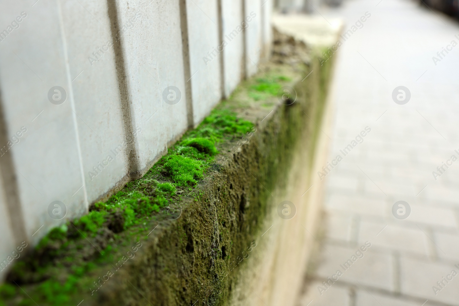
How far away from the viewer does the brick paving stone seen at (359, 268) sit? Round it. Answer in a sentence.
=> I'd say 5 ft.
